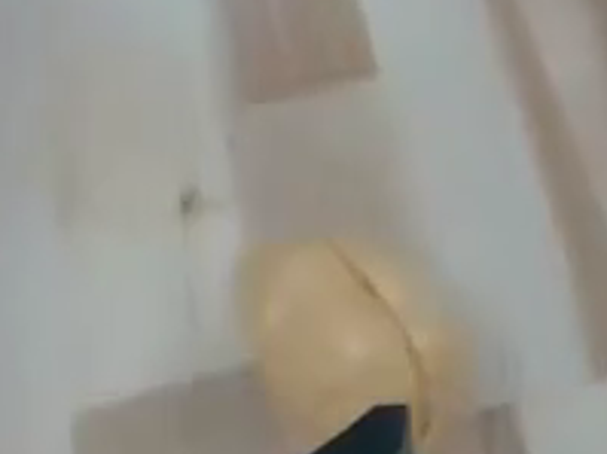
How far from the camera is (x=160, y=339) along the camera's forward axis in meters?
0.248

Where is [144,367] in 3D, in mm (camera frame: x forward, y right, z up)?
(245, -37, -34)

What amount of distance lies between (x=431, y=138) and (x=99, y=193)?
8.9 centimetres

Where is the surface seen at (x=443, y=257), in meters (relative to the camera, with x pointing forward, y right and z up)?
(0.242, 0.035, -0.008)

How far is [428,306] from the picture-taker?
0.650 ft

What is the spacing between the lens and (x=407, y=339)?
19.2 cm

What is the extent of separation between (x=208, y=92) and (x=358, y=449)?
20.1 centimetres

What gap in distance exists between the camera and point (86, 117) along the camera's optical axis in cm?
28.7

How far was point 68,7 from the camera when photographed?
30.9 cm

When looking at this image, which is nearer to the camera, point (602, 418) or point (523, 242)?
point (602, 418)

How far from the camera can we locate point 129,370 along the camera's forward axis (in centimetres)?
24.6

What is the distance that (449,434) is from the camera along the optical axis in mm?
220

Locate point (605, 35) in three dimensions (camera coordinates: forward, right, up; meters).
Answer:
(0.265, 0.083, 0.053)

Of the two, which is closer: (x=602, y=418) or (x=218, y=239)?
(x=602, y=418)

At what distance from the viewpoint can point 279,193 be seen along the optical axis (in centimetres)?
26.2

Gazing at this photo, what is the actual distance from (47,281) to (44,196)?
0.085ft

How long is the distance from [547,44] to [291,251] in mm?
105

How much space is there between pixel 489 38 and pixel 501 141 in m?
0.035

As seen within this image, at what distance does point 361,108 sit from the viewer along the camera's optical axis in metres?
0.270

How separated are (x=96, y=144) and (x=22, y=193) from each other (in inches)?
0.90
